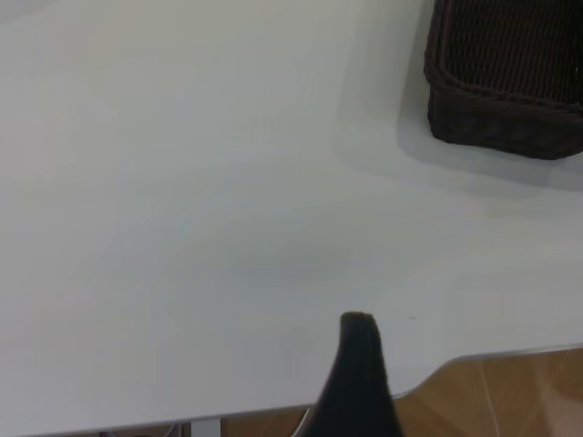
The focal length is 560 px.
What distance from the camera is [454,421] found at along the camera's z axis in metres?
1.215

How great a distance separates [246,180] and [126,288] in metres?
0.150

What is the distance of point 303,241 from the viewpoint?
0.515 m

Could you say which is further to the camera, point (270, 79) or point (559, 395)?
point (559, 395)

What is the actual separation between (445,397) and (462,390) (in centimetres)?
4.1

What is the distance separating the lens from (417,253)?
0.507 meters

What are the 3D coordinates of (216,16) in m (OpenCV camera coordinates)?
(-0.092, -0.237, 0.638)

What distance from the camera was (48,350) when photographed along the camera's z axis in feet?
1.560

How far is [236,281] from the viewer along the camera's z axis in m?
0.499

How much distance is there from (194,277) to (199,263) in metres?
0.014

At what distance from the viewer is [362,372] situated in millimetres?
98

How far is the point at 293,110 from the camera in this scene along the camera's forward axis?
22.82 inches

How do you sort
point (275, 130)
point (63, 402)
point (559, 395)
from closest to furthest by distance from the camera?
point (63, 402)
point (275, 130)
point (559, 395)

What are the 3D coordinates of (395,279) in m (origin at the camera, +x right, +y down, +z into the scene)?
(0.087, 0.048, 0.497)

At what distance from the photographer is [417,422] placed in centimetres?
121.4

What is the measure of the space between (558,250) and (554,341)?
0.085 metres

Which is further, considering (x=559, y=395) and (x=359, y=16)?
(x=559, y=395)
